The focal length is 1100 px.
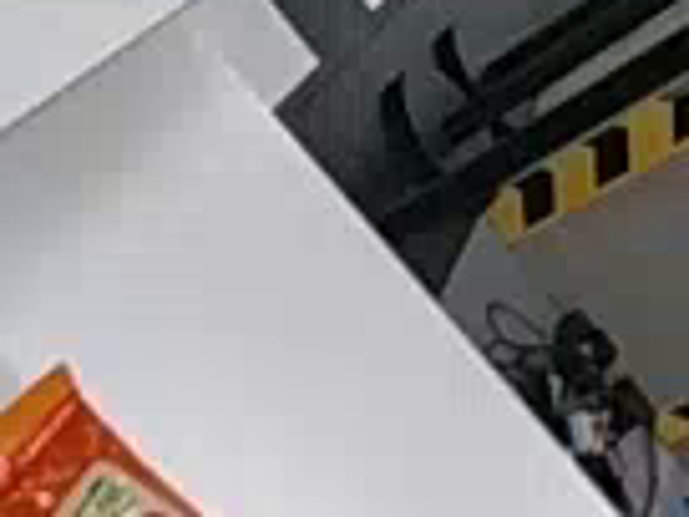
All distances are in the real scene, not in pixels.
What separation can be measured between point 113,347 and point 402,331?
0.186m

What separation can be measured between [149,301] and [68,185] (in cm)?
5.5

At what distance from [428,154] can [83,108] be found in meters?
1.766

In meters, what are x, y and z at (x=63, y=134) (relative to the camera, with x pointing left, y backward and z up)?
(0.109, -0.473, 0.049)

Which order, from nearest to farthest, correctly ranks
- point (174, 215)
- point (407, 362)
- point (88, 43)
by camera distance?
point (88, 43) < point (174, 215) < point (407, 362)

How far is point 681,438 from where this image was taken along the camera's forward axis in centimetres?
257.7

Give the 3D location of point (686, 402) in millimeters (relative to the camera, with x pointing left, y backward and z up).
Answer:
(-770, -2383, -326)

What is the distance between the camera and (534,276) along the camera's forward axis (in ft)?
7.745

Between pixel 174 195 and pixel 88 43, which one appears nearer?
pixel 88 43

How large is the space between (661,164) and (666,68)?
87.2cm

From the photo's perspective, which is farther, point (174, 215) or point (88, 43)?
point (174, 215)

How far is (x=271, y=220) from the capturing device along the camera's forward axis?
0.543m

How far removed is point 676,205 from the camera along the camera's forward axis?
2.172 m

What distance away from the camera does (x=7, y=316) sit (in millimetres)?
406

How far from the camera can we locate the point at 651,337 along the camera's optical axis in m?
2.334

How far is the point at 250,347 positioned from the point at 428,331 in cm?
14.3

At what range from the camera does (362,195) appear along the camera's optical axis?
6.667ft

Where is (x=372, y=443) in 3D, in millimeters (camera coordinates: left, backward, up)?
(-15, -519, -87)

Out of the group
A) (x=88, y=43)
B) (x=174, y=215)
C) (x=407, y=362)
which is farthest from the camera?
(x=407, y=362)

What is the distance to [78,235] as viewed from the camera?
0.449 metres

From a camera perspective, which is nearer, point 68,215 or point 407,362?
point 68,215

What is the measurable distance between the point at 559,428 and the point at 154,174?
171.5 centimetres

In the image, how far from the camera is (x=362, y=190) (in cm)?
203.8
